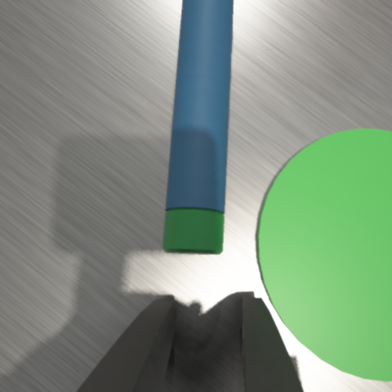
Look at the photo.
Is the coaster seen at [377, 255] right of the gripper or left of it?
right
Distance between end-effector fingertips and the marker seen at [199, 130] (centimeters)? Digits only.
5.5
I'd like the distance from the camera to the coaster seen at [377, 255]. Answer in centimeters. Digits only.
11.0
